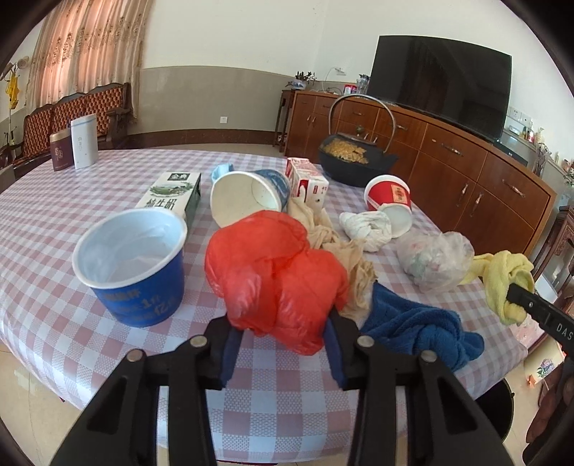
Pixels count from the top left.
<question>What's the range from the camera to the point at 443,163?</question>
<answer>The estimated depth of the point at 443,163 from the camera is 32.9 in.</answer>
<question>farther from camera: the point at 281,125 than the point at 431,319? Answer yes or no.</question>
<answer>yes</answer>
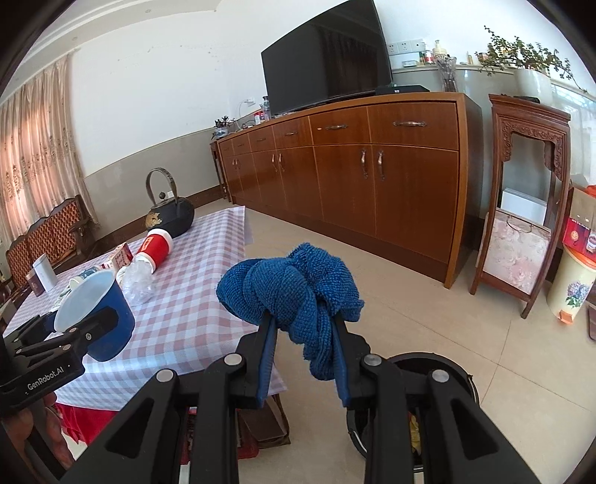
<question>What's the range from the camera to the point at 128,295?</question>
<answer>The estimated depth of the point at 128,295 from the camera is 10.8 in.</answer>
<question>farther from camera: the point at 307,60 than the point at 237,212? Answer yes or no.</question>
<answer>yes</answer>
